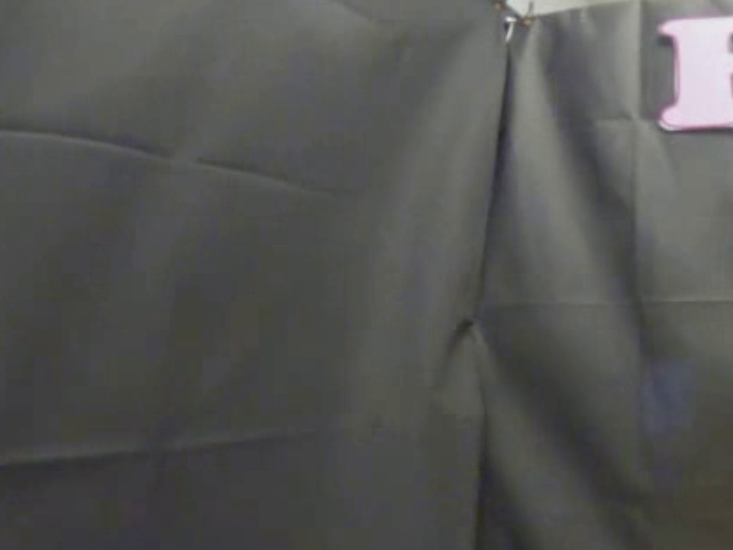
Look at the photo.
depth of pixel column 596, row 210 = 100 cm
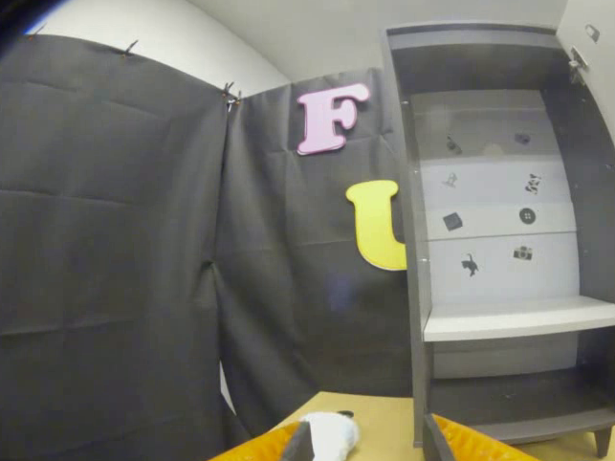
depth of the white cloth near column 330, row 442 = 46 cm
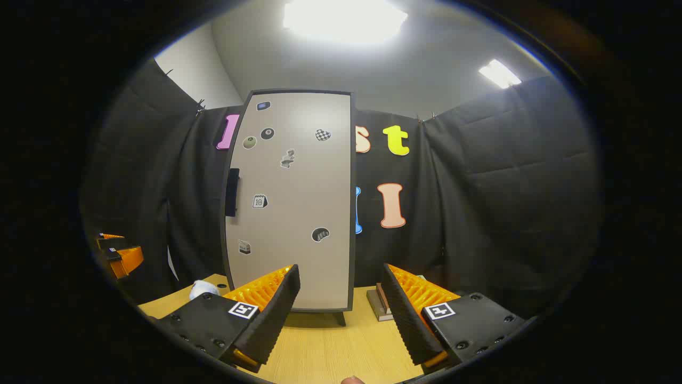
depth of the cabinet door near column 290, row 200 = 43 cm
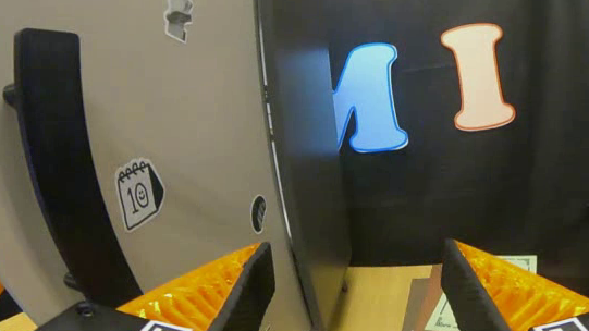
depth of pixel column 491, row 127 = 70 cm
